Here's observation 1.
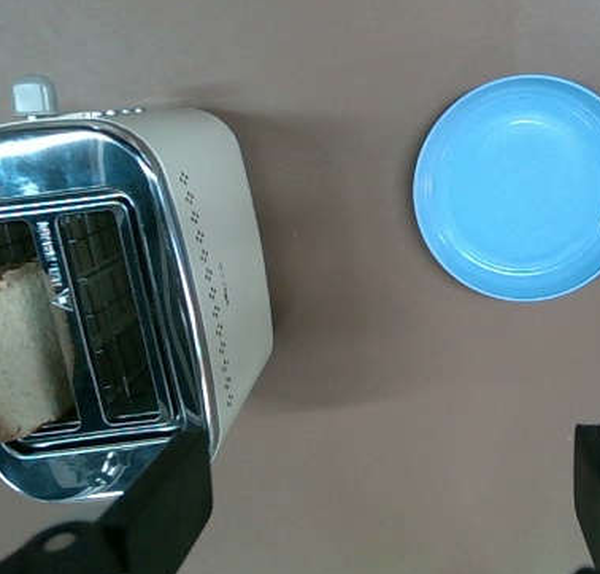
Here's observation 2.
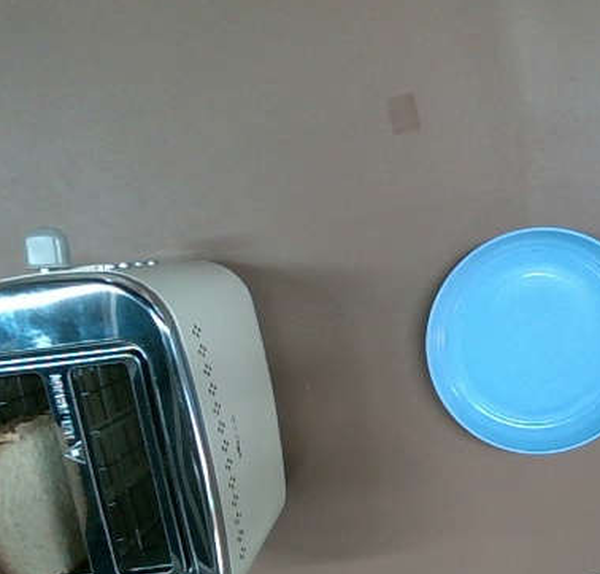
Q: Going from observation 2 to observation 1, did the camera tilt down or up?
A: down
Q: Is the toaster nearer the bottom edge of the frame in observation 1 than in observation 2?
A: no
